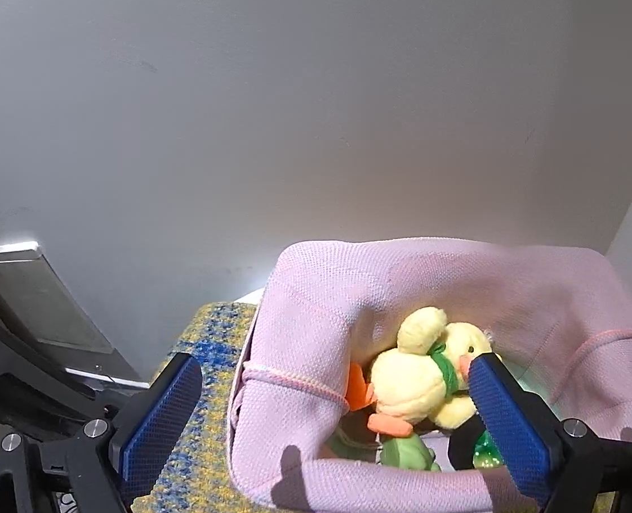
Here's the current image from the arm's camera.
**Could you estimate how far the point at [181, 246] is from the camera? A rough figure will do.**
43 centimeters

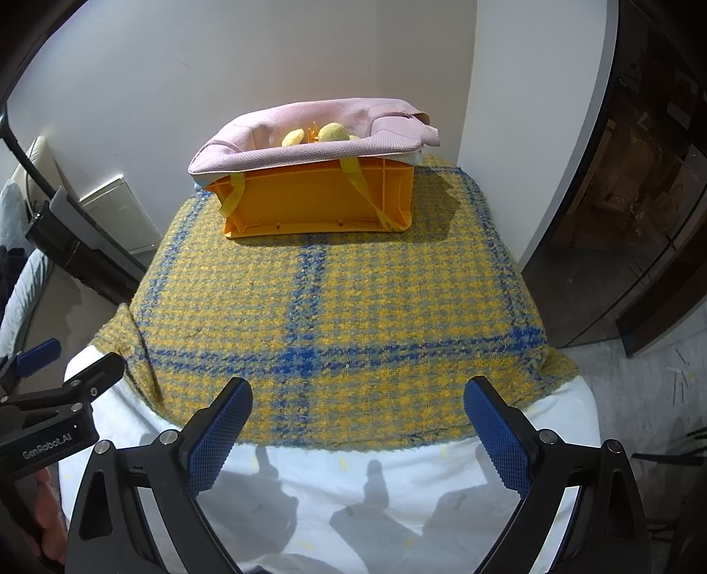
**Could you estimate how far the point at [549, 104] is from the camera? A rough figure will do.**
22 centimeters

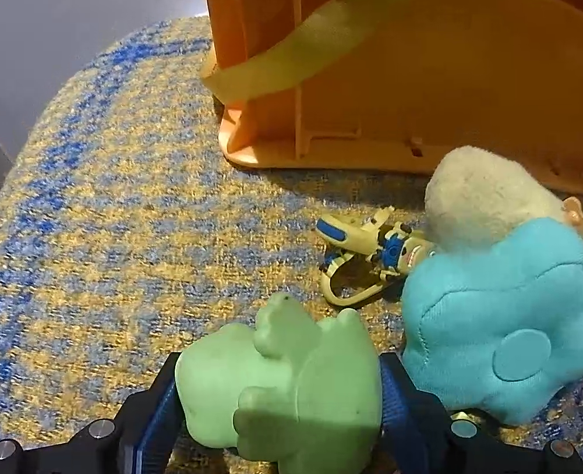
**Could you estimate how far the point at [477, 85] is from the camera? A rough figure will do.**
14 centimeters

